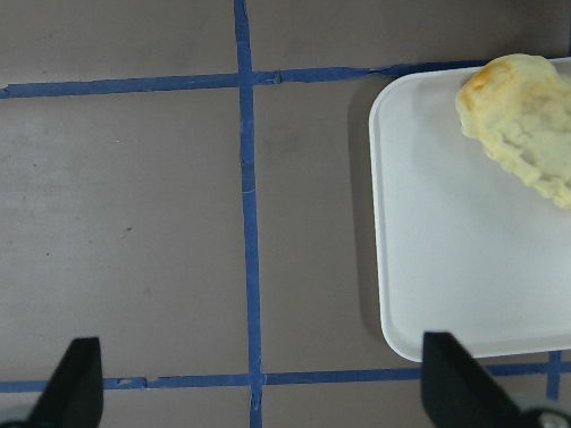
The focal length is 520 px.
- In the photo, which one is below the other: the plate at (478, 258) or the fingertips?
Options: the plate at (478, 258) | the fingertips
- the fingertips
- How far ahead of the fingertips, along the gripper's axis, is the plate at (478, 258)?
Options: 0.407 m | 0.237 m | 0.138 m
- 0.237 m
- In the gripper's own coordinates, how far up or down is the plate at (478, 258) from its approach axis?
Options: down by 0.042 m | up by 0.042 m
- down by 0.042 m
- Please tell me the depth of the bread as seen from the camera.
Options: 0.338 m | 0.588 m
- 0.338 m
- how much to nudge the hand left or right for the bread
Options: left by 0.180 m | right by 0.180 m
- right by 0.180 m
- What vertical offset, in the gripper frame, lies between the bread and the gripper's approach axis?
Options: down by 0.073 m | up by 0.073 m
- up by 0.073 m
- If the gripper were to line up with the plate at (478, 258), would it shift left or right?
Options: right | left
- right
